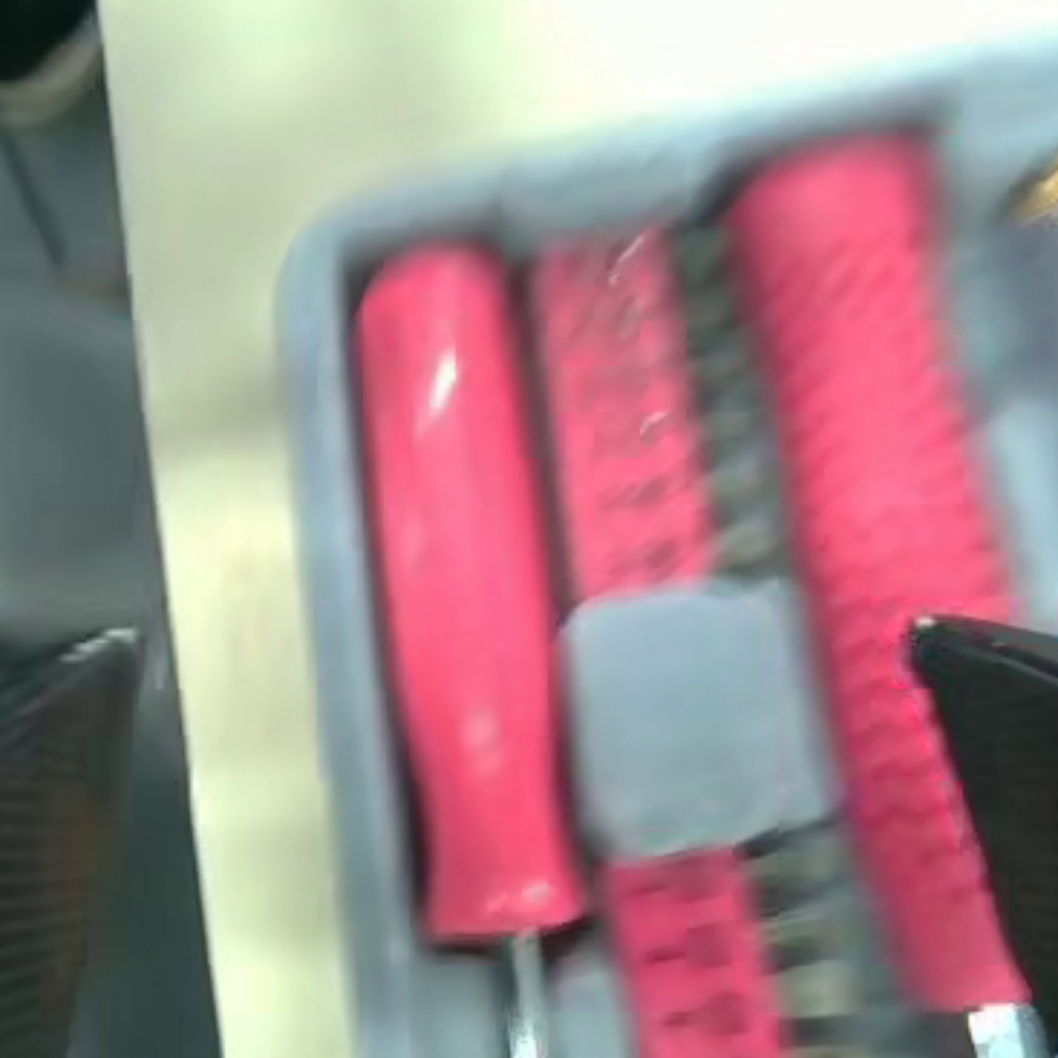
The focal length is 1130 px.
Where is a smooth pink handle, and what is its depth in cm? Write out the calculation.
Location: (456, 514)
Edge pixels: (426, 248), (507, 936)
Apparent span = √((507 − 426)² + (936 − 248)²) = 693 px
Real span ≈ 9.0 cm
Depth = focal length × real span / apparent span = 1130 × 9.0 / 693 = 14.7 cm
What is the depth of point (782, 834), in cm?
13.7
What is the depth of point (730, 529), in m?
0.143
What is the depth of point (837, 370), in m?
0.136
